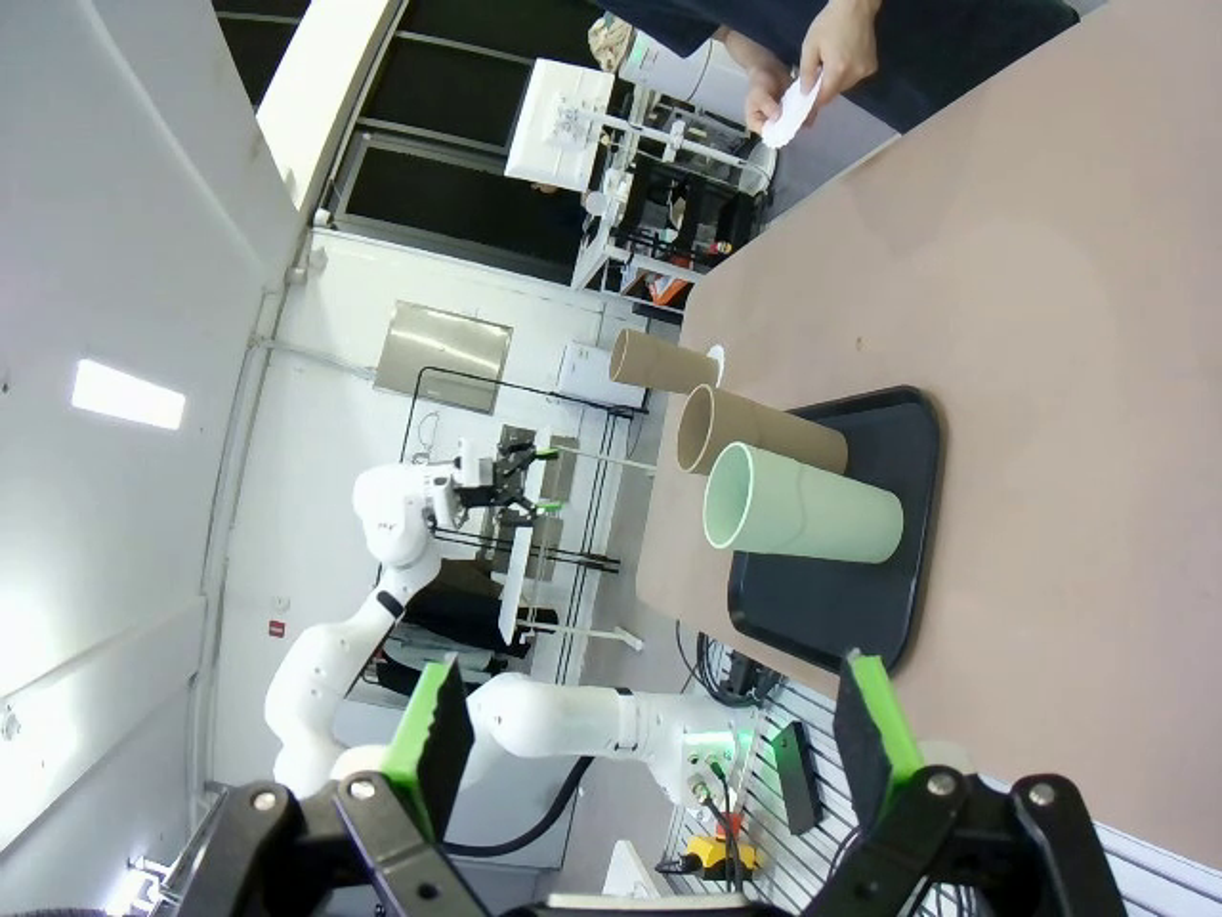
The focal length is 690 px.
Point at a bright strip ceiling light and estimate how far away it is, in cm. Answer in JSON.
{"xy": [104, 390], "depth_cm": 215.8}
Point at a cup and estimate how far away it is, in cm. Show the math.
Pixel: (770, 505)
Endpoints: (798, 554), (809, 467)
Size in the image = sqrt((809 - 798)^2 + (554 - 467)^2) = 88 px
Real size ≈ 7.0 cm
Depth = focal length * real size / size in the image = 690 * 7.0 / 88 = 54.9 cm
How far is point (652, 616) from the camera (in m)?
3.50
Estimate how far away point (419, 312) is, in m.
4.34
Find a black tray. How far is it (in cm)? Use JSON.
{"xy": [816, 610], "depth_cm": 66.5}
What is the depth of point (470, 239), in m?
4.56
